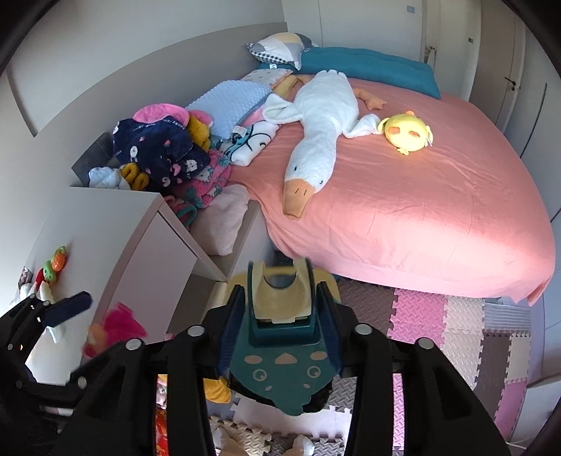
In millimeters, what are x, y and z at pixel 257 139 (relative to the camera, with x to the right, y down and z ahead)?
(-78, -338, 700)

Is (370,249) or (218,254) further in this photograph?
(370,249)

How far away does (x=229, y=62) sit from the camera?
97.1 cm

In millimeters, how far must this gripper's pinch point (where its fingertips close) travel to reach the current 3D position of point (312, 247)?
643

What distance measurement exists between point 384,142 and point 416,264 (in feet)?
1.571

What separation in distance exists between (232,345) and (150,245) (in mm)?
265

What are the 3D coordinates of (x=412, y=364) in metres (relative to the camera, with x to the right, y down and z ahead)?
(0.049, 0.047, 0.058)

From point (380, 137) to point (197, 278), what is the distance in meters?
0.834

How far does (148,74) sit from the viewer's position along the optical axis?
0.541m

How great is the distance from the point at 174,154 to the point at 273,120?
1.431ft

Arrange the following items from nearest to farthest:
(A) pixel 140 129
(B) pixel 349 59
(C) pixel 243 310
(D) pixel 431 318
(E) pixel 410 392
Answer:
(E) pixel 410 392 < (C) pixel 243 310 < (A) pixel 140 129 < (D) pixel 431 318 < (B) pixel 349 59

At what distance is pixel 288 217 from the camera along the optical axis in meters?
0.571

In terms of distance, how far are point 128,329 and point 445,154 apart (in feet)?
3.679

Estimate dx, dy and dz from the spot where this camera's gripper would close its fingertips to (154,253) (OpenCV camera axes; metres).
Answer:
(-0.194, -0.010, 0.160)

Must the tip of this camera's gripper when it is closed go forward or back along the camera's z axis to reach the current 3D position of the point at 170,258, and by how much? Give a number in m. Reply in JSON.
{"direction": "forward", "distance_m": 0.202}

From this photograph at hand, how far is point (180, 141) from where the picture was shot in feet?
1.515

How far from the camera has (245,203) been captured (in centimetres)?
62.7

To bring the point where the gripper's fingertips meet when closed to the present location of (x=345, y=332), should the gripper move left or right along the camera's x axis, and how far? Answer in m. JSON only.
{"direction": "right", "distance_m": 0.025}

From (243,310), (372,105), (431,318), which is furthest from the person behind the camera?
(372,105)

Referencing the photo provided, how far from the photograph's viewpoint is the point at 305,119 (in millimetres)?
703

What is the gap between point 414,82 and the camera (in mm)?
1020

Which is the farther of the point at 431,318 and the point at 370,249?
the point at 431,318

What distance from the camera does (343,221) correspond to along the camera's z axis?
625 mm

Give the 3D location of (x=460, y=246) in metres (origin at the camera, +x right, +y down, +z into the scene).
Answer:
(0.592, 0.035, 0.522)

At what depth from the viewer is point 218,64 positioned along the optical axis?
89.7cm

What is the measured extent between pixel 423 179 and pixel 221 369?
2.567 ft

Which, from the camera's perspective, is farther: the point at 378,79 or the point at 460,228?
the point at 378,79
